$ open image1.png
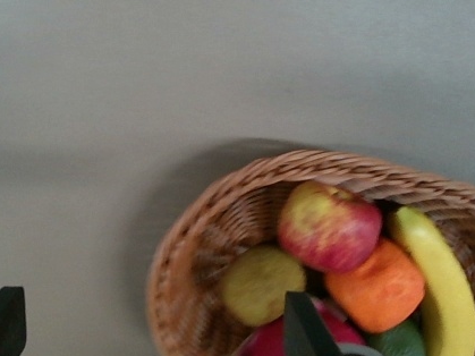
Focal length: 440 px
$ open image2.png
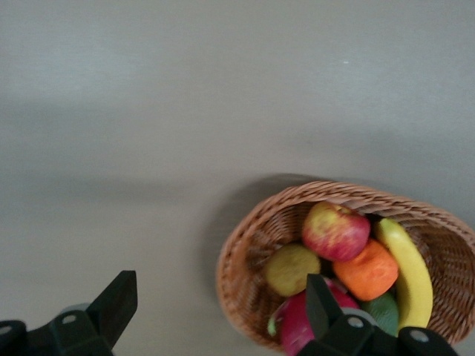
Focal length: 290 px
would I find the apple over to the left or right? right
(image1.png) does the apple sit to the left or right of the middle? right
